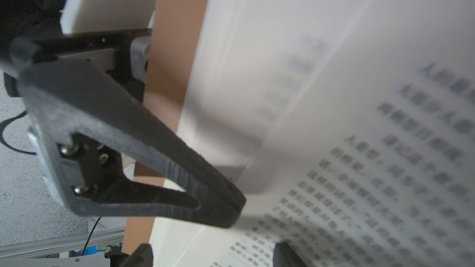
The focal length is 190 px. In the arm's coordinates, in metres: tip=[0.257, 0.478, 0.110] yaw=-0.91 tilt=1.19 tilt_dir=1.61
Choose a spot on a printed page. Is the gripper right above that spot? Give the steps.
Printed page: at (362, 180)
Spot straight below the gripper: (229, 238)
Offset right in the picture: about 0.053 m
Offset up in the picture: about 0.032 m
Picture right, in the arm's axes = (cos(yaw), sin(yaw)) = (cos(-0.91), sin(-0.91)) = (0.614, -0.790)
Picture up, in the arm's axes = (-sin(yaw), cos(yaw)) = (0.790, 0.614)
Move = offset right * picture right + offset up * picture up = 0.053 * (0.614, -0.790) + 0.032 * (0.790, 0.614) = (0.058, -0.022) m
Target = tip + move = (0.257, 0.478) + (0.058, -0.022) = (0.315, 0.456) m
Distance to move = sqrt(0.058^2 + (-0.022)^2) = 0.062 m
Lined up (within 0.02 m)? 0.062 >= 0.02, so no
